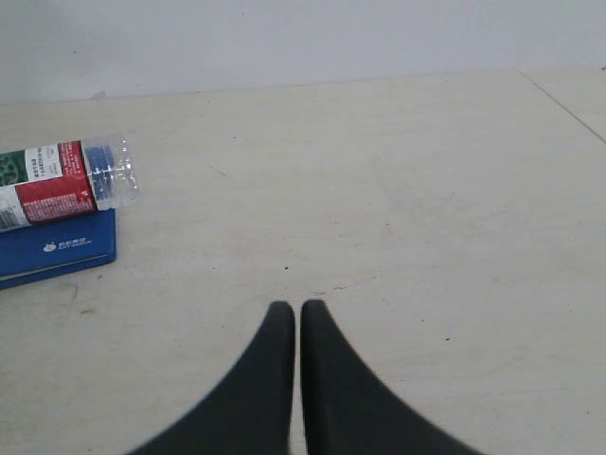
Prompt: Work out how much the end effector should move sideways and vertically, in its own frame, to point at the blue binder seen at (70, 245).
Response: Move the gripper 18.3 centimeters left and 8.9 centimeters down.

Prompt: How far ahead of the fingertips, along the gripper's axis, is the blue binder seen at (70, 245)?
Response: That'd be 24.5 centimeters.

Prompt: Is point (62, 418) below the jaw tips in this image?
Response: Yes.

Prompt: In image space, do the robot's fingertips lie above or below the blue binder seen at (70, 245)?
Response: The robot's fingertips appear below the blue binder seen at (70, 245) in the picture.

